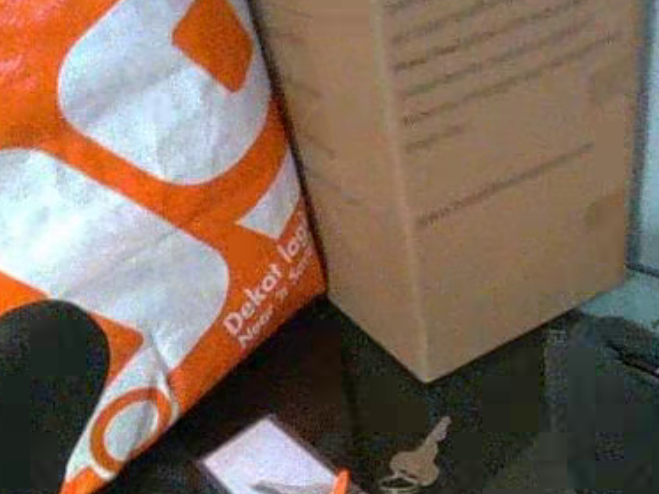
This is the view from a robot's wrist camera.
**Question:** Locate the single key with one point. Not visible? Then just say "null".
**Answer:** 414,466

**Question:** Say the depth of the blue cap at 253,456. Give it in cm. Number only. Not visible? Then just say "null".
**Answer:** null

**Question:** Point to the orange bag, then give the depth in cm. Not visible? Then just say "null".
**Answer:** 29,168, 35.9 cm

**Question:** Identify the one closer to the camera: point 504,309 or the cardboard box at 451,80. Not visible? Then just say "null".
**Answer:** cardboard box at 451,80

